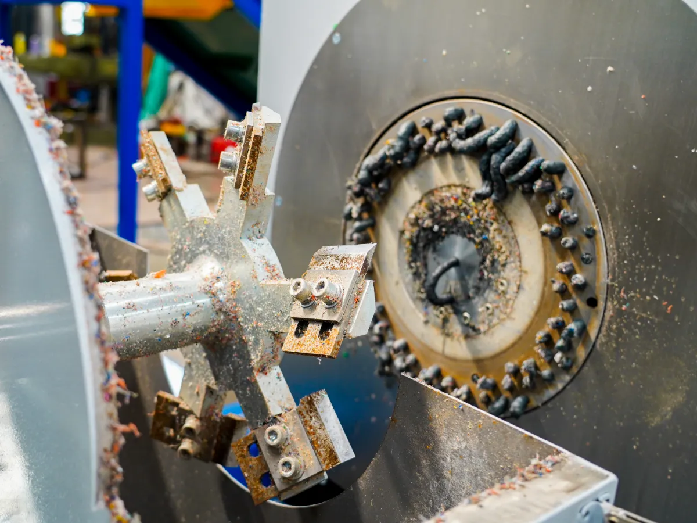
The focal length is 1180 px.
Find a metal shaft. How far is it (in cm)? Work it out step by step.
Pixel: (159, 311)
Edges: (106, 325), (222, 286)
Apparent size = √((222 - 106)² + (325 - 286)²) = 122 px
Physical size ≈ 7.5 cm
Depth = focal length × physical size / apparent size = 1180 × 7.5 / 122 = 72.5 cm
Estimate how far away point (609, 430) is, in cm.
77.1
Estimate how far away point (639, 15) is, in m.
0.726
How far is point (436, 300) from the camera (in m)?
0.851
